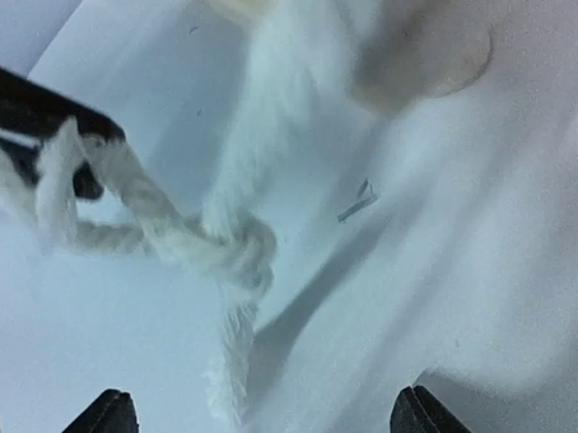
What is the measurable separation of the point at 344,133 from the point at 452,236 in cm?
5.3

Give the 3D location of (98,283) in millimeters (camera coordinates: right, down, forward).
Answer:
(-88, 32, 189)

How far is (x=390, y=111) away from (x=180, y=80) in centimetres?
12.5

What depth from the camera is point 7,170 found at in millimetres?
67

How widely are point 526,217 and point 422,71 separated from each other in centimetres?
6.2

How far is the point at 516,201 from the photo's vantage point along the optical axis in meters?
0.107

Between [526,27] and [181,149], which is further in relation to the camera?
[181,149]

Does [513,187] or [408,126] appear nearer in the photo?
[513,187]

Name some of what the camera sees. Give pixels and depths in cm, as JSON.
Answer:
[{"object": "knot", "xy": [236, 251], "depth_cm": 10.1}]

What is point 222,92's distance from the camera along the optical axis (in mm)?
192

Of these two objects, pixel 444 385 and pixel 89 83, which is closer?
pixel 444 385

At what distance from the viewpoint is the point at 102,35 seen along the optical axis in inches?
12.44

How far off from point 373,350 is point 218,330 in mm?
56

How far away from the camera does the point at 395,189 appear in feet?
0.420

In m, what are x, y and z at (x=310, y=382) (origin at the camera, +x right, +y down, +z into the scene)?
(0.006, 0.048, 0.120)

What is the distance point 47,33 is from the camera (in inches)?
16.89

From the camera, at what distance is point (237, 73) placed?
19.3 centimetres

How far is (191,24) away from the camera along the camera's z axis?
0.236 meters
